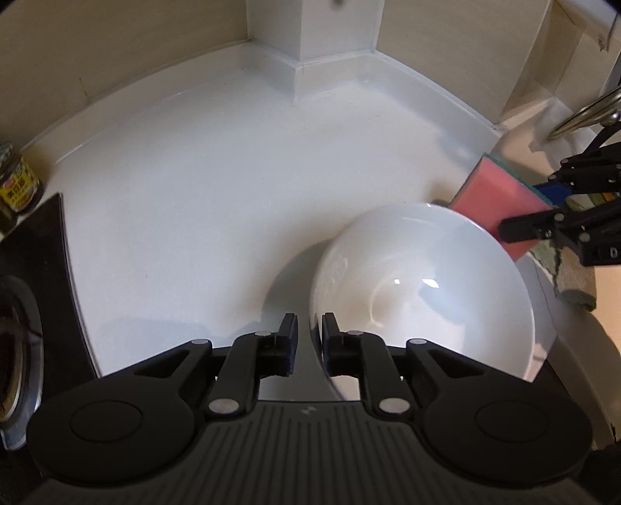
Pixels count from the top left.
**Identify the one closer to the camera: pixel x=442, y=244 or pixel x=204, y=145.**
pixel x=442, y=244

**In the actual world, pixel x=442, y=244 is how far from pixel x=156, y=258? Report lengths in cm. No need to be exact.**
24 centimetres

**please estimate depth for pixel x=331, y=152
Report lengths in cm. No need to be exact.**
31 centimetres

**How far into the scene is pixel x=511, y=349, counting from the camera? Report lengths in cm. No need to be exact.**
14 centimetres

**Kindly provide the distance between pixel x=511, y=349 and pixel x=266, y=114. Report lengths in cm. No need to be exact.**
37 centimetres

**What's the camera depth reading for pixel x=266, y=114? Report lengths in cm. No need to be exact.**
35 centimetres

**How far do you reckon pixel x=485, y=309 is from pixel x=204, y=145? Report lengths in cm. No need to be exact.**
33 centimetres

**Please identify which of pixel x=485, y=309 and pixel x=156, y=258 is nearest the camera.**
pixel x=485, y=309

